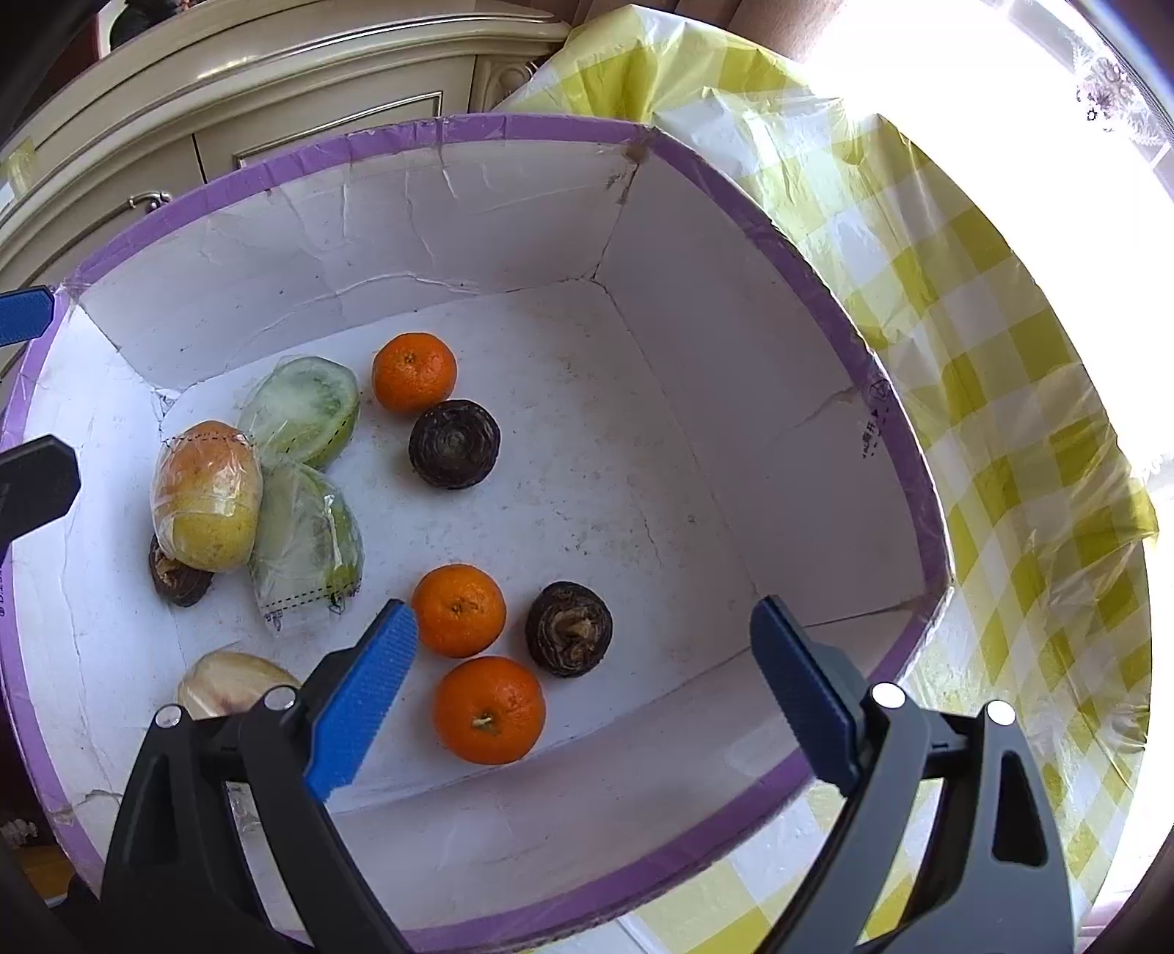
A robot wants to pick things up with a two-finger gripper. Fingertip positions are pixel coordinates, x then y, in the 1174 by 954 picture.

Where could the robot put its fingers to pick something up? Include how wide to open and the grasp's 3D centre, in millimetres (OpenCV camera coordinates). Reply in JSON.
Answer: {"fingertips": [[390, 463], [521, 447]], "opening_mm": 63, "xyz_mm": [-61, -14, 206]}

